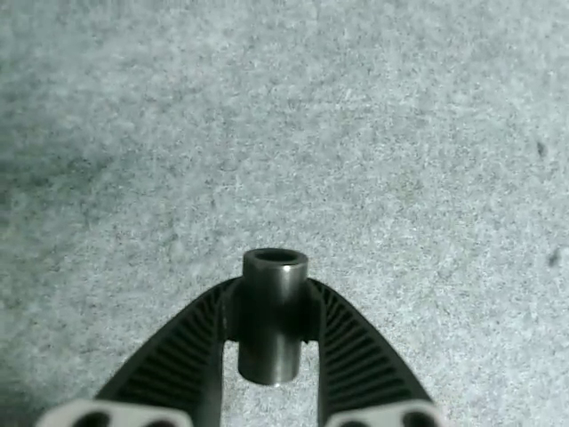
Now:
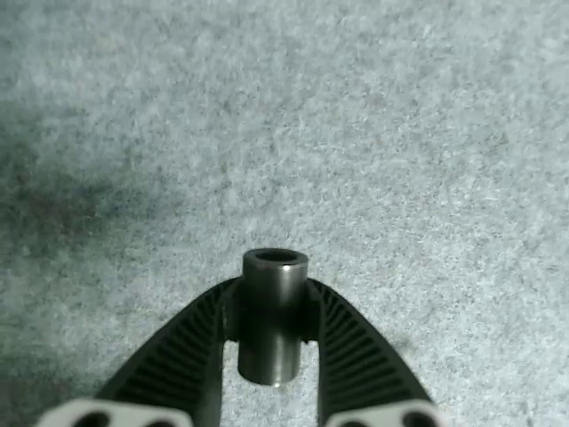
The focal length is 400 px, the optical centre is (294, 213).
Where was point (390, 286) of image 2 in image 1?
hidden
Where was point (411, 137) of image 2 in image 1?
[336, 187]
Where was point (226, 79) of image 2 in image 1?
[171, 147]
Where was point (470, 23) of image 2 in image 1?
[387, 85]
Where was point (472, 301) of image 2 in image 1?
[392, 325]
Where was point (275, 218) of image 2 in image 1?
[217, 263]
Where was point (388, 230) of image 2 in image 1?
[318, 268]
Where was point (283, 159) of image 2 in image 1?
[223, 213]
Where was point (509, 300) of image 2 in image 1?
[425, 322]
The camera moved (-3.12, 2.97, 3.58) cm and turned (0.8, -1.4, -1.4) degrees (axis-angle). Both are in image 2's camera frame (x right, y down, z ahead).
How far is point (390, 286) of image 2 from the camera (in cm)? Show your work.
Same point in image 1: hidden, so can't triangulate
Estimated depth ≈ 21.8 cm
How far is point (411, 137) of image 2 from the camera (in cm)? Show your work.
Same point in image 1: (336, 187)
Lens distortion: small
With the camera's turn undone = (336, 187) rotated by (-0.8, 1.4, 1.4) degrees = (346, 194)
Disparity in x = 346 − 411 = -65 px
Pixels from centre = 346 − 294 = 52 px
Depth = (focal length × move right − pixels from centre × move ahead) ÷ disparity = (400 × (-3.12) − 52 × 3.58) ÷ (-65) = (-1248 − 186.16) ÷ (-65) = -1434.16 ÷ (-65) = 22.1 cm
